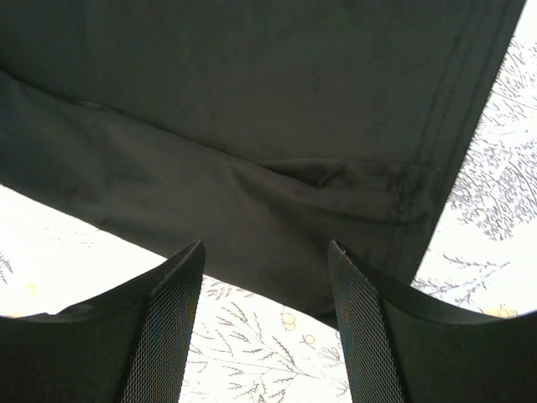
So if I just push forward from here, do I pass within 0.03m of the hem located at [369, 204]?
No.
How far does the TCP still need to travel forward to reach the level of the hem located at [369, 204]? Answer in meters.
0.05m forward.
